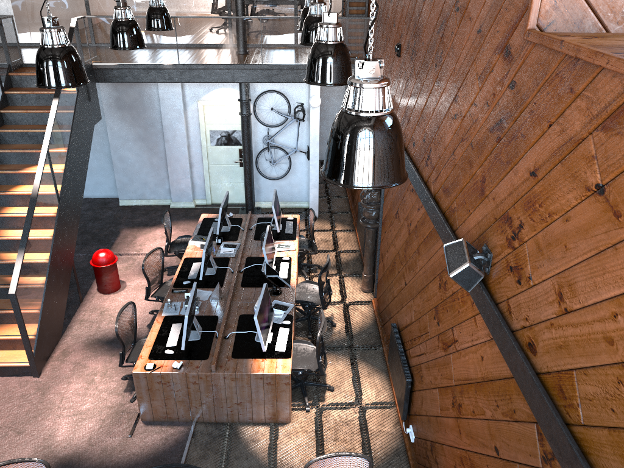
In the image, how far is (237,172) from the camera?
451 inches

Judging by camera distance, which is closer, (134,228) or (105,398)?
(105,398)

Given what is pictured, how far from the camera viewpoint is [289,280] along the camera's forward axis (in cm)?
764

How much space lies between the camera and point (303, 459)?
229 inches

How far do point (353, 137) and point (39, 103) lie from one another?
754 cm

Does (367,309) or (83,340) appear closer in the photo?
(83,340)

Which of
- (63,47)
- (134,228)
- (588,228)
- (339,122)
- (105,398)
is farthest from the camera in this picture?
(134,228)

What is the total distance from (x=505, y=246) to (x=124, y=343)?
4.75 m

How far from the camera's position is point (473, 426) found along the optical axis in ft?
12.7

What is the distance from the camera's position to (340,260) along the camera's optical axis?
964cm

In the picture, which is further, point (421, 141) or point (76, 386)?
point (76, 386)

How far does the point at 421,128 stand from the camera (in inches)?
211

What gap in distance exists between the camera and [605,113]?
220 cm

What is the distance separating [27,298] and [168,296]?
1.70 meters

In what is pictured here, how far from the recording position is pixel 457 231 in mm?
4201

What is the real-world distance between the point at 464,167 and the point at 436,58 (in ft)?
4.30

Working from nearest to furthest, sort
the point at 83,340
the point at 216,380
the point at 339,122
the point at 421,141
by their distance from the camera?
the point at 339,122 → the point at 421,141 → the point at 216,380 → the point at 83,340

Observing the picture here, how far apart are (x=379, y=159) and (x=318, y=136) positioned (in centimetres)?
801

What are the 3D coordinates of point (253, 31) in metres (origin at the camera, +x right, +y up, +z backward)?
(-0.95, 3.28, -8.75)

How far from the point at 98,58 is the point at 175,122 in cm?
216

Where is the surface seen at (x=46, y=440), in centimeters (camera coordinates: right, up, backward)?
(-296, -229, -600)

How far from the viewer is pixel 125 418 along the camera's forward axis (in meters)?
6.29

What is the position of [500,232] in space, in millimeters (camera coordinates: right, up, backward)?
(1163, 9, -3332)
